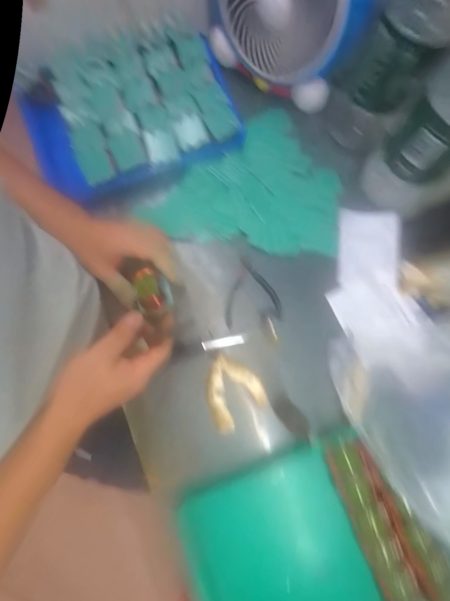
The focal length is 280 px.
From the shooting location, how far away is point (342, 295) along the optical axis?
0.448 meters

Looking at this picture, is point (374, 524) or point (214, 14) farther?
point (214, 14)

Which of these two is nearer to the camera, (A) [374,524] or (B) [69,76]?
(A) [374,524]

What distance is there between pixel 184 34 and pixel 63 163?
0.295 m

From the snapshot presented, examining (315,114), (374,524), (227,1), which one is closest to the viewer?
(374,524)

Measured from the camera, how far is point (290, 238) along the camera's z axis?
455 millimetres

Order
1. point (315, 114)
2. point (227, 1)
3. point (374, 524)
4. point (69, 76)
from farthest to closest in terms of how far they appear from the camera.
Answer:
point (315, 114) > point (69, 76) > point (227, 1) > point (374, 524)

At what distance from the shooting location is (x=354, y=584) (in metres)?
0.386

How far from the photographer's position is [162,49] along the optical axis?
1.469ft

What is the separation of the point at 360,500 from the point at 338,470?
0.040 metres

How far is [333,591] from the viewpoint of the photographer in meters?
0.387

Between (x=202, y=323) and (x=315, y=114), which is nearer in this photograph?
(x=202, y=323)

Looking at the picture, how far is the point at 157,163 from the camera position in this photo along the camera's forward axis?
0.441 meters

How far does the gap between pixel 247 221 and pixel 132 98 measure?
26.4 centimetres

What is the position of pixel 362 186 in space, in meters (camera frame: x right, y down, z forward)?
(0.222, -0.184, 0.451)

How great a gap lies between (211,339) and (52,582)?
180.6cm

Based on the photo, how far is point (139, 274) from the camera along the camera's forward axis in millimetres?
365

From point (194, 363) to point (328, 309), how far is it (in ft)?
0.747

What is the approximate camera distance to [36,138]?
475 millimetres

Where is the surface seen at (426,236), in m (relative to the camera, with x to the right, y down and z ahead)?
(0.311, -0.098, 0.430)

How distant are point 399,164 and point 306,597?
2.017 feet

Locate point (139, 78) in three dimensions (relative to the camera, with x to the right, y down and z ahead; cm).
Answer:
(-13.6, -35.3, 44.4)

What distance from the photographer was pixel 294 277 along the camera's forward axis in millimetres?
449
